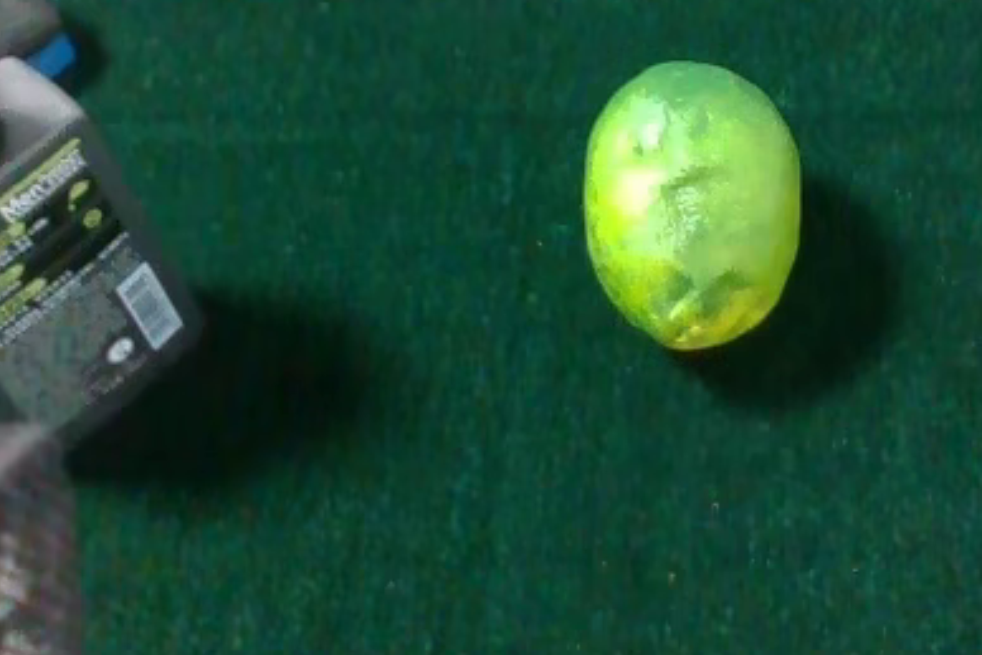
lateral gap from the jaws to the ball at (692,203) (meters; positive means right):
+0.020
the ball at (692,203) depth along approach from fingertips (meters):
0.257
